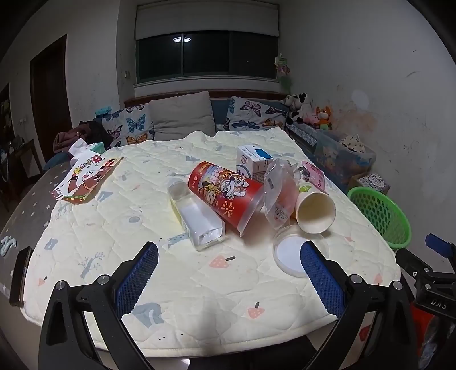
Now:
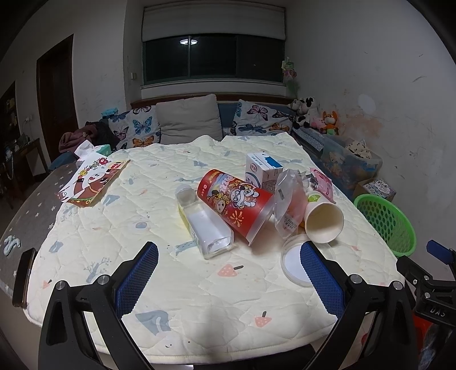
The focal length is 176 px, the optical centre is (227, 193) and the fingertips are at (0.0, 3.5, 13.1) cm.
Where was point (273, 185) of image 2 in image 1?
[263, 176]
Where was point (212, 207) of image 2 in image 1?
[202, 198]
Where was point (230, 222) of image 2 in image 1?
[220, 213]
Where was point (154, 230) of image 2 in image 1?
[146, 224]
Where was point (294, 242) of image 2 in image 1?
[287, 233]
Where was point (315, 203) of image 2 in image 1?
[306, 192]
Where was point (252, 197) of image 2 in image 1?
[241, 187]
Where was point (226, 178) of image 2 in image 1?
[216, 169]
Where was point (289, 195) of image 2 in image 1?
[279, 184]
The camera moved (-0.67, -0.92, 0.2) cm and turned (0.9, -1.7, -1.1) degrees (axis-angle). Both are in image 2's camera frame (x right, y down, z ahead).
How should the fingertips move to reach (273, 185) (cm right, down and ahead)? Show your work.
Same point in image 1: (263, 176)
Lens distortion: small
Corrected for the turn = (263, 176) rotated by (-0.9, 1.7, 1.1) degrees = (269, 179)
Disparity in y = 179 - 185 = -6 px, too small to triangulate
Depth by eye ≈ 30.0 cm
Right of the camera ≈ 8.1 cm
Down from the camera ≈ -1.5 cm
Offset = (right, down, depth) - fingertips = (8.1, -1.5, 30.0) - (0.0, 3.5, 13.1) = (8.1, -5.0, 16.9) cm
Between the fingers? no
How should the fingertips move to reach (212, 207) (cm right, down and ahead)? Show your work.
Same point in image 1: (202, 198)
Lens distortion: small
Corrected for the turn = (202, 198) rotated by (-0.9, 1.7, 1.1) degrees = (207, 200)
Disparity in y = 200 - 207 = -7 px, too small to triangulate
Depth by eye ≈ 27.1 cm
Right of the camera = (x - centre x) · depth / focal length = (212 - 227) · 27.1 / 176 = -2.3 cm
Down from the camera = (y - centre y) · depth / focal length = (207 - 193) · 27.1 / 176 = 2.2 cm
Offset = (right, down, depth) - fingertips = (-2.3, 2.2, 27.1) - (0.0, 3.5, 13.1) = (-2.3, -1.3, 14.0) cm
Between the fingers? no
